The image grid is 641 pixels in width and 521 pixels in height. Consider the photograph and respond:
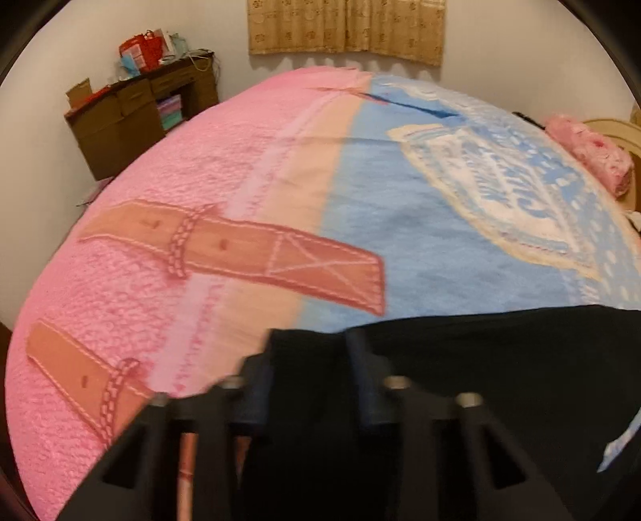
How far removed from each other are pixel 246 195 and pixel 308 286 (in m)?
0.09

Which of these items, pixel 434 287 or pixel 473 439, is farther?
pixel 434 287

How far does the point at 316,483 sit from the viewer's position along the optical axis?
0.248ft

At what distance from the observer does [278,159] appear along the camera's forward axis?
0.20 metres

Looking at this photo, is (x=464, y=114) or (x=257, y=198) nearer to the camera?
(x=257, y=198)

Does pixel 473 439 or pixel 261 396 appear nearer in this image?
pixel 473 439

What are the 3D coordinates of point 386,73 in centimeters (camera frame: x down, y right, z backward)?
(-156.5, 57.3, -136.8)

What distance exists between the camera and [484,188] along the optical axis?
22.5 cm

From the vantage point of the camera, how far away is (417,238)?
0.562 ft

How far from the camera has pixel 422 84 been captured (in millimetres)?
676

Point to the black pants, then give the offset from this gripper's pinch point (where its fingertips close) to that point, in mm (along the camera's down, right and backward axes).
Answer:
(500, 360), offset (21, 121, 14)

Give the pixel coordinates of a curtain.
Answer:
(344, 28)

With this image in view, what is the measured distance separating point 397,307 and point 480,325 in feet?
0.20

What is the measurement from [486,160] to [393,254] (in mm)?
282

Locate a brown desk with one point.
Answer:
[132, 108]

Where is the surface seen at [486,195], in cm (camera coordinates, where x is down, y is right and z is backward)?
(-8.9, 19.8, -21.7)

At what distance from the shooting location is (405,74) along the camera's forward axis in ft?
4.38

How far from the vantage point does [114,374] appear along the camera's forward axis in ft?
0.32

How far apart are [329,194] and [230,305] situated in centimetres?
11.4

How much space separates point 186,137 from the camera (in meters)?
0.24
